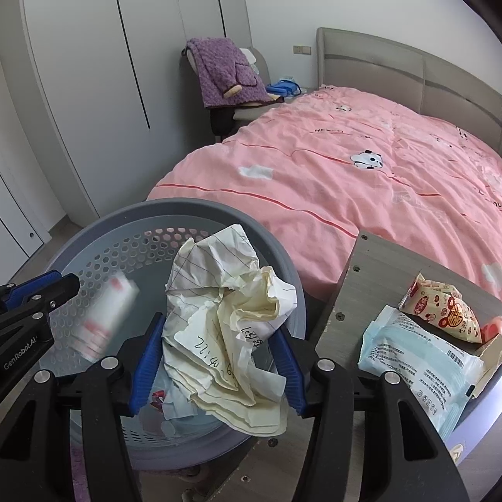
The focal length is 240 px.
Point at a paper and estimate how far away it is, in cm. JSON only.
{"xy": [226, 306], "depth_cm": 10.5}
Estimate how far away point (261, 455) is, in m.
0.12
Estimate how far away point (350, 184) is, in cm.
41.3
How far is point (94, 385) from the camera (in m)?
0.06
